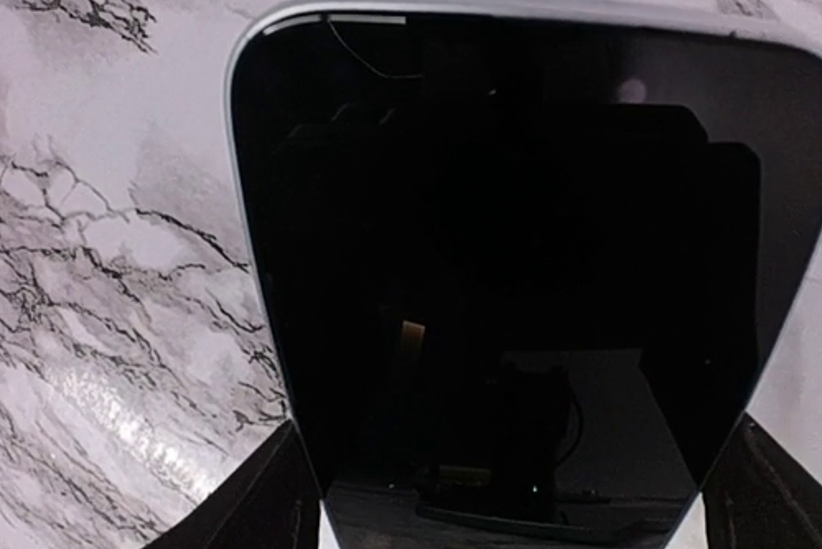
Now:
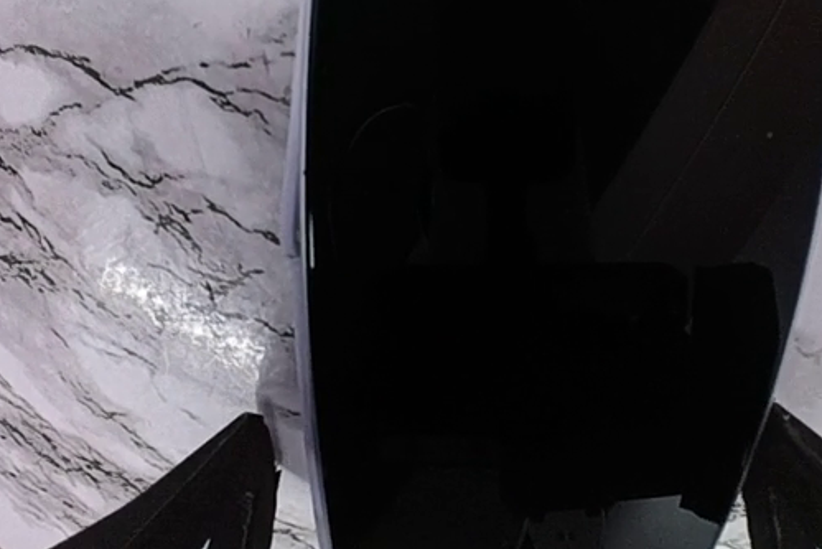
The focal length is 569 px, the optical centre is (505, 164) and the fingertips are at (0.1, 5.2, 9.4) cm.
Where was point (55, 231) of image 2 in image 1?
[165, 348]
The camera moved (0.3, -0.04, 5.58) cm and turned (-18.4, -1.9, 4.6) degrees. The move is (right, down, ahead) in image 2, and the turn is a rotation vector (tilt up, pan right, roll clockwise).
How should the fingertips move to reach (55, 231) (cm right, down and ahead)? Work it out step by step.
In image 1: (165, 348)
Lens distortion: too large to triangulate
Estimated depth ~ 8.6 cm
Right of the camera ~ -8.8 cm
Down from the camera ~ 1.3 cm
From the fingertips = (right, down, depth) - fingertips = (-8.8, 1.3, 8.6) - (0.1, 5.2, 9.4) = (-8.9, -3.9, -0.8) cm
Would closing now pinch that exact spot? no
